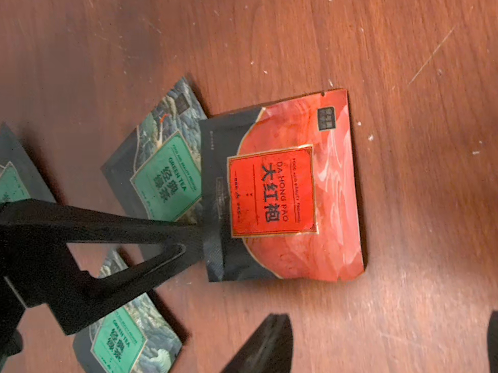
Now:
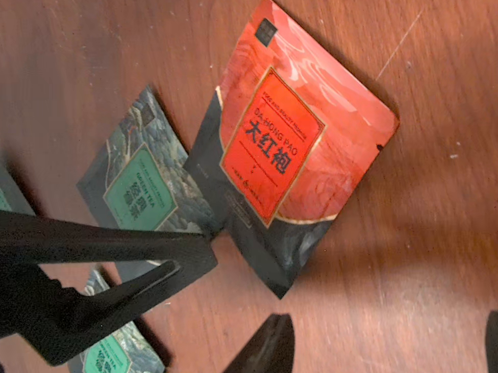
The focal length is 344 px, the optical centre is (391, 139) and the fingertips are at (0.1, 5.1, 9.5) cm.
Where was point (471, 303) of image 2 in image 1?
[484, 282]
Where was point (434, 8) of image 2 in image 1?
[465, 26]
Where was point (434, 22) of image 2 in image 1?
[464, 37]
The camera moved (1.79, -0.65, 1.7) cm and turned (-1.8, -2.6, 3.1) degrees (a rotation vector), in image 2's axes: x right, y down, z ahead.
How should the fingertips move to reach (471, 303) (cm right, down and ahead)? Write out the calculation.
In image 1: (484, 282)
Lens distortion: small
Without the rotation = (484, 282) rotated by (1.8, 2.6, -3.1) degrees = (507, 266)
Disparity in y = 266 - 303 = -37 px
Pixels from centre = 266 - 139 = 127 px
Depth = (focal length * move down - pixels from centre * move ahead) / disparity = (344 * (-0.65) - 127 * 1.7) / (-37) = (-223.6 - 215.9) / (-37) = -439.5 / (-37) = 11.9 cm
Right of the camera ≈ 2.8 cm
Down from the camera ≈ 5.3 cm
From the fingertips = (right, down, depth) - fingertips = (2.8, 5.3, 11.9) - (0.1, 5.1, 9.5) = (2.7, 0.2, 2.4) cm
If I closed now, would that point be between the fingertips? no
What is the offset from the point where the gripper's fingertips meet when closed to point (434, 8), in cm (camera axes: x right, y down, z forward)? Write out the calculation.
In image 1: (465, 26)
Lens distortion: small
Without the rotation = (465, 26) rotated by (1.8, 2.6, -3.1) degrees = (476, 8)
Disparity in x = 476 - 434 = 42 px
Pixels from centre = 476 - 391 = 85 px
Depth = (focal length * move right - pixels from centre * move ahead) / disparity = (344 * 1.79 - 85 * 1.7) / 42 = (615.76 - 144.5) / 42 = 471.26 / 42 = 11.2 cm
Right of the camera ≈ 1.4 cm
Down from the camera ≈ -4.0 cm
From the fingertips = (right, down, depth) - fingertips = (1.4, -4.0, 11.2) - (0.1, 5.1, 9.5) = (1.3, -9.1, 1.7) cm
If I closed now, would that point be between the fingertips? no
